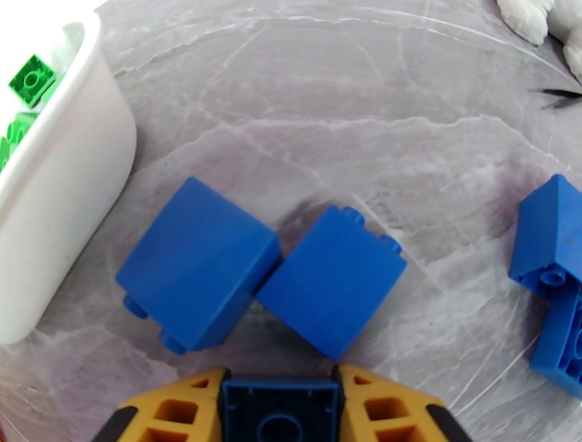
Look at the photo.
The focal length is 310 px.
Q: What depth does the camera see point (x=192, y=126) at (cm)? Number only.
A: 13
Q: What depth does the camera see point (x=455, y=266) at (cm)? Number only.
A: 10
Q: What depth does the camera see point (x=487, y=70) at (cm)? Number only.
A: 13
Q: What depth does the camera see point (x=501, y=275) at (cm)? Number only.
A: 10
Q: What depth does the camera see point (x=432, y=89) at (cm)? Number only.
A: 13
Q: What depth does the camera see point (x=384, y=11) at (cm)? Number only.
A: 15
